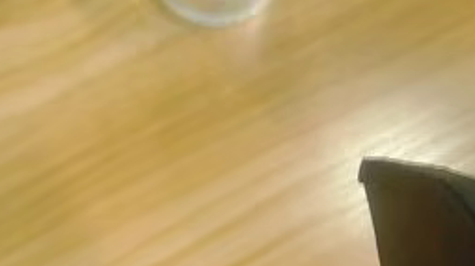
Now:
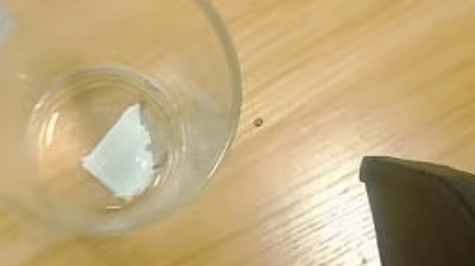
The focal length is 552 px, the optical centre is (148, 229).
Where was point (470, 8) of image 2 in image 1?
out of view
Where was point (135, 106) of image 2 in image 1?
out of view
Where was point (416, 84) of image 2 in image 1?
out of view
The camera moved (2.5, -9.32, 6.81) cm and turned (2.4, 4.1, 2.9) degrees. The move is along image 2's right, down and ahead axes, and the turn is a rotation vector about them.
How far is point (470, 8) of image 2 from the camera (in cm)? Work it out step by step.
In image 1: out of view, so can't triangulate
Depth ≈ 22.5 cm
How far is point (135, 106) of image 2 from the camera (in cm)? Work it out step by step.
In image 1: out of view, so can't triangulate
Depth ≈ 21.8 cm
